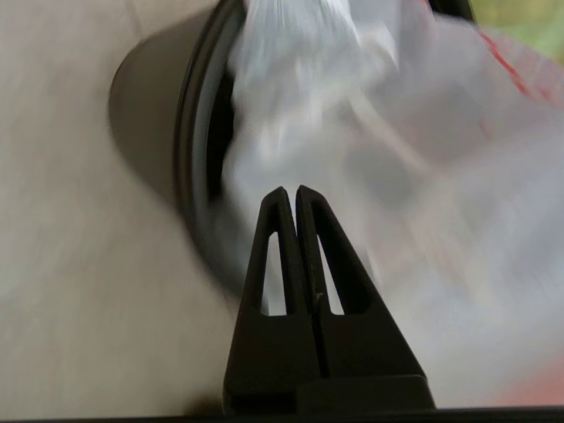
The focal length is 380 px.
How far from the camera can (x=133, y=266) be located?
1.460 feet

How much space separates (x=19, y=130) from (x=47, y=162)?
0.04m

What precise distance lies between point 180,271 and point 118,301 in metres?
0.08

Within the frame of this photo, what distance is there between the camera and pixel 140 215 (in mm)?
435

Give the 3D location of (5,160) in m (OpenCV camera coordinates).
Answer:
(-0.262, -0.049, 0.348)

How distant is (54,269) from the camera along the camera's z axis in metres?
0.40

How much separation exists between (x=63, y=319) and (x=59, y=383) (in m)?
0.09

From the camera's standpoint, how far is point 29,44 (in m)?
0.34

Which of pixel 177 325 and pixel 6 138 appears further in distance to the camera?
pixel 177 325

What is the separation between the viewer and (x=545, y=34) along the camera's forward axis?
1.832 ft

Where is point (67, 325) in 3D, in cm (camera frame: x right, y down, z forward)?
(-24.5, 13.0, 42.1)

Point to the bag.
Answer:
[413, 177]

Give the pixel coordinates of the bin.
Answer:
[149,111]

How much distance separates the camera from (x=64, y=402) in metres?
0.44

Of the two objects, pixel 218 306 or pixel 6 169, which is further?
pixel 218 306

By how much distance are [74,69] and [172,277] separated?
258 mm

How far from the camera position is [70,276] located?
40.8cm

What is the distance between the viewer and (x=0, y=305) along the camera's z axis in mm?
376
